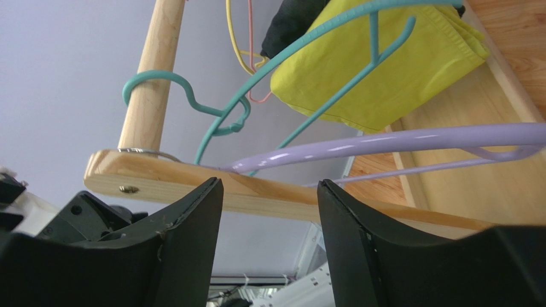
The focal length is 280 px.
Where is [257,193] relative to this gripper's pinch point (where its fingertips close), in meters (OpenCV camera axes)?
(-0.008, 0.014, 0.061)

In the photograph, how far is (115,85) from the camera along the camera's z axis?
0.579 meters

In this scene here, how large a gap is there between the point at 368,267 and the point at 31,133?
69.7 centimetres

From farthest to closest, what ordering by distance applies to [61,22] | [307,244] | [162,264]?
[307,244] > [61,22] > [162,264]

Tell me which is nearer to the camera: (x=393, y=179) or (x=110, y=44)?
(x=110, y=44)

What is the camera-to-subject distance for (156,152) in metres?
0.193

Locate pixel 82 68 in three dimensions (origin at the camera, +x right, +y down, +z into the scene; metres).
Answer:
(-0.377, -0.170, 0.551)

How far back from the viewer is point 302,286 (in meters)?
0.508

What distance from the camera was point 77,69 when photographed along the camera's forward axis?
549 mm

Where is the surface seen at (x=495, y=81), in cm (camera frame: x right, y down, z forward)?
(41.6, -13.0, 50.0)

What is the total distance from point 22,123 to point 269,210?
586 mm

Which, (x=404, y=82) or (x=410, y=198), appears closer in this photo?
(x=404, y=82)

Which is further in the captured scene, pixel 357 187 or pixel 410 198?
pixel 357 187

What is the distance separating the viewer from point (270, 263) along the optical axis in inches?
33.47

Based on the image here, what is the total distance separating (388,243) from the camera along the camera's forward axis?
6.1cm

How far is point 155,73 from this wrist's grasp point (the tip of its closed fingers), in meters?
0.142

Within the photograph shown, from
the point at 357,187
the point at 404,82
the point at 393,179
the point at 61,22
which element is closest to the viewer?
the point at 404,82

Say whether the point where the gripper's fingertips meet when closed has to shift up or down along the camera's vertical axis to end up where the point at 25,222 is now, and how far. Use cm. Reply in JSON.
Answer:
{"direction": "down", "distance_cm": 4.2}

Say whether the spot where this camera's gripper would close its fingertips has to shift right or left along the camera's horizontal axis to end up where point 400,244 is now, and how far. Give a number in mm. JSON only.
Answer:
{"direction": "right", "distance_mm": 30}

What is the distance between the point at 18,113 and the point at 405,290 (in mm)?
713

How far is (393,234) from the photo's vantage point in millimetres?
75

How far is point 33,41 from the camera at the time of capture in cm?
51.3

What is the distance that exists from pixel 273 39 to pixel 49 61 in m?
0.438

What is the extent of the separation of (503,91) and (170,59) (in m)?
0.562

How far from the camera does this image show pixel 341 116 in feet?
1.713

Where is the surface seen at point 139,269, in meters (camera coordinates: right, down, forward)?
(-0.029, 0.026, 0.060)

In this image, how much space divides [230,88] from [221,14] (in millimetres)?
165
